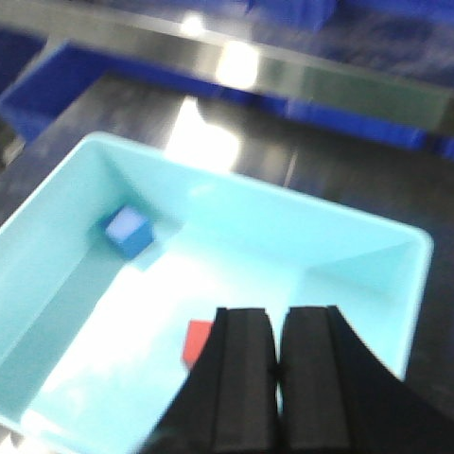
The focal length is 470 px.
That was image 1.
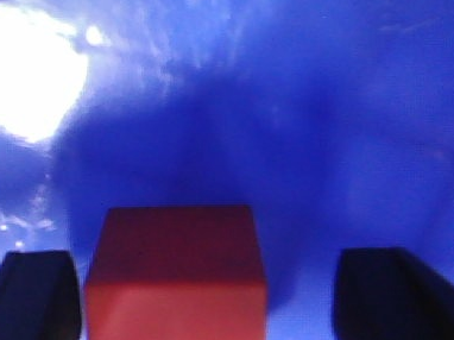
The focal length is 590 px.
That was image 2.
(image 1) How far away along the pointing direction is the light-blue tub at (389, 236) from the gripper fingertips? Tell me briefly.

Close to 24.7 cm.

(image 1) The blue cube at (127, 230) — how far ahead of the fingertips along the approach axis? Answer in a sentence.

It's 32.0 cm.

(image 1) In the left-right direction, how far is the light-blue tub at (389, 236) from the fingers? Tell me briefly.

Roughly 9.6 cm right for the light-blue tub at (389, 236).

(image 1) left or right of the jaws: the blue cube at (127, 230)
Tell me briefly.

Left, that's it.

